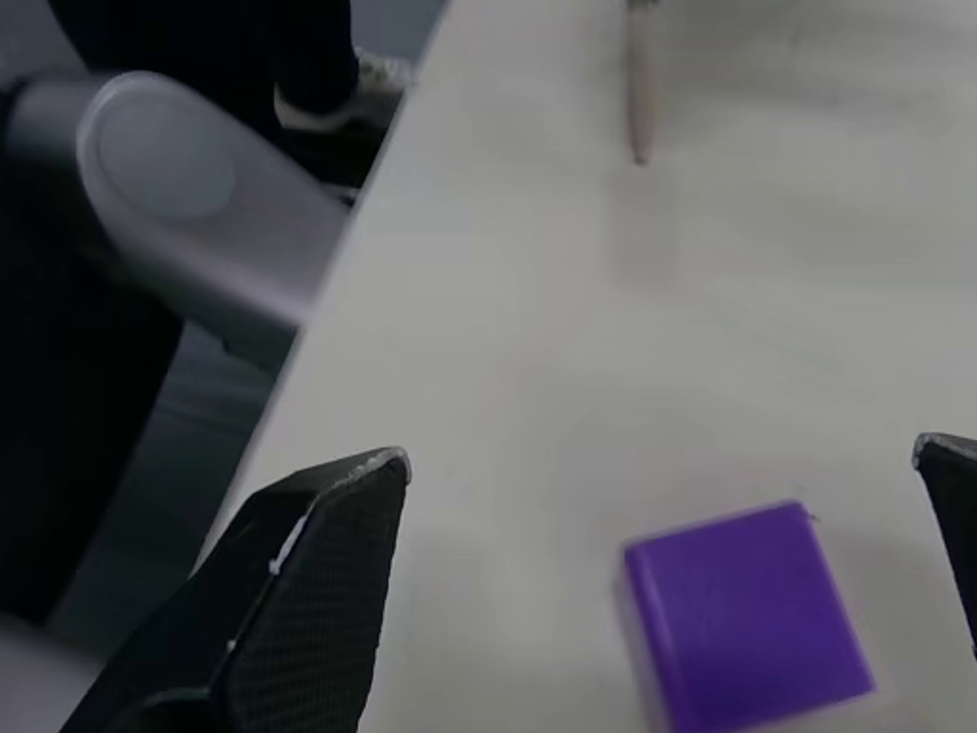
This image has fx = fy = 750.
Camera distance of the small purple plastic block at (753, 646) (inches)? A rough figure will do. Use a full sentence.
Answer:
The camera depth at the small purple plastic block at (753, 646) is 4 inches.
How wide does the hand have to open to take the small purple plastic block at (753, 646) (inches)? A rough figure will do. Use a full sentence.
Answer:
From the image, the width of the small purple plastic block at (753, 646) is estimated at 1 inch.
